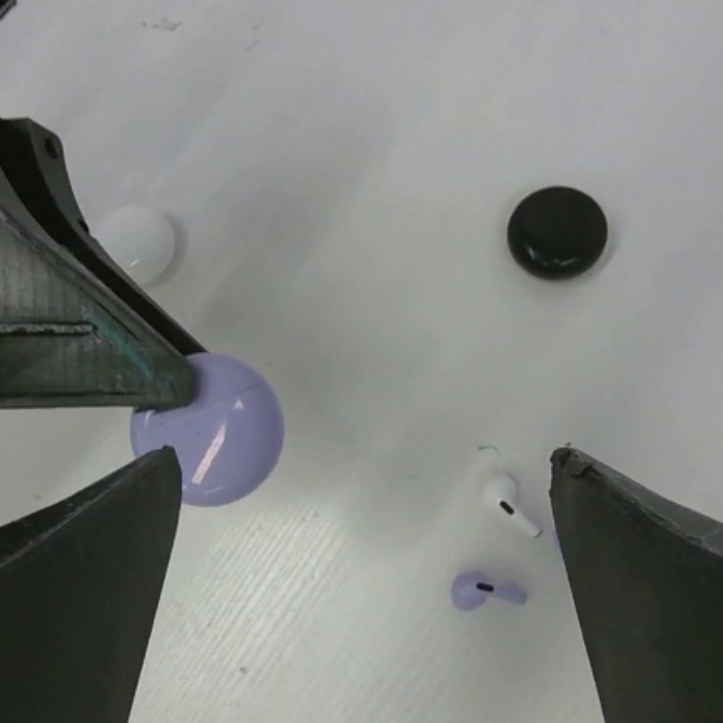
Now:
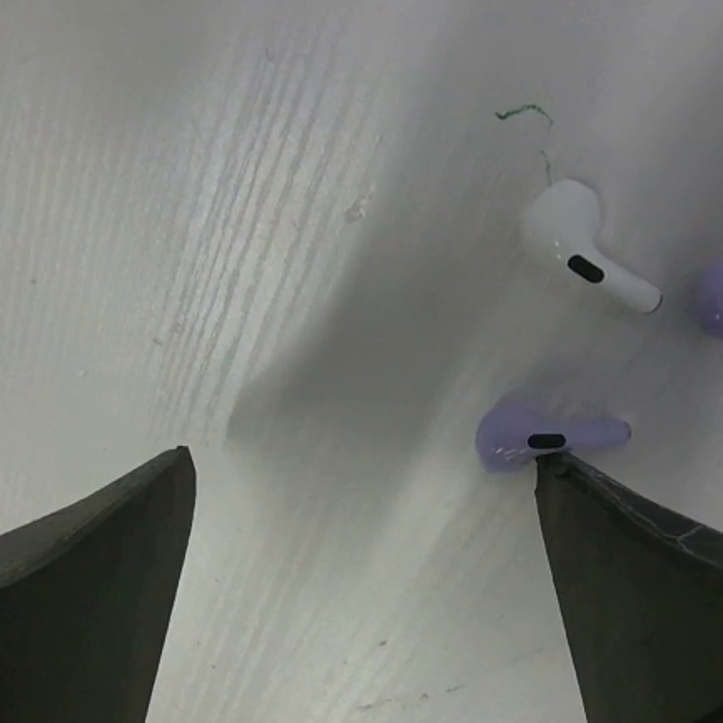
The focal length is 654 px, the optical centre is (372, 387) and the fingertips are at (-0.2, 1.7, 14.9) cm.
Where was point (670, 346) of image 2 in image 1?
[546, 557]
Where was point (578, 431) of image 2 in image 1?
[500, 587]
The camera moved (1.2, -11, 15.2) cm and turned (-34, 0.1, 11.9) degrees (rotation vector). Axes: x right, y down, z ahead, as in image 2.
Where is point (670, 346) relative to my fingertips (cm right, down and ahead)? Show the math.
Same point in image 1: (546, 557)
Lens distortion: small
With the camera's turn undone = (546, 557) rotated by (34, -0.1, -11.9) degrees = (542, 116)
Disparity in y = 116 - 346 = -230 px
Pixels from centre = 116 - 387 = -271 px
Depth = (focal length * move down - pixels from centre * move ahead) / disparity = (654 * (-11) - (-271) * 15.2) / (-230) = (-7194 - (-4119.2)) / (-230) = -3074.8 / (-230) = 13.4 cm
Right of the camera = (x - centre x) * depth / focal length = (670 - 372) * 13.4 / 654 = 6.1 cm
Down from the camera = (y - centre y) * depth / focal length = (346 - 387) * 13.4 / 654 = -0.8 cm
Offset = (right, down, depth) - fingertips = (6.1, -0.8, 13.4) - (-0.2, 1.7, 14.9) = (6.3, -2.5, -1.5) cm
Between the fingers? no
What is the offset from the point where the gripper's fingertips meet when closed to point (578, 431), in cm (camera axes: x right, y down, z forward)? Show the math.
Same point in image 1: (500, 587)
Lens distortion: small
With the camera's turn undone = (500, 587) rotated by (34, -0.1, -11.9) degrees = (498, 158)
Disparity in y = 158 - 431 = -273 px
Pixels from centre = 158 - 387 = -229 px
Depth = (focal length * move down - pixels from centre * move ahead) / disparity = (654 * (-11) - (-229) * 15.2) / (-273) = (-7194 - (-3480.8)) / (-273) = -3713.2 / (-273) = 13.6 cm
Right of the camera = (x - centre x) * depth / focal length = (578 - 372) * 13.6 / 654 = 4.3 cm
Down from the camera = (y - centre y) * depth / focal length = (431 - 387) * 13.6 / 654 = 0.9 cm
Offset = (right, down, depth) - fingertips = (4.3, 0.9, 13.6) - (-0.2, 1.7, 14.9) = (4.5, -0.8, -1.3) cm
Between the fingers? maybe
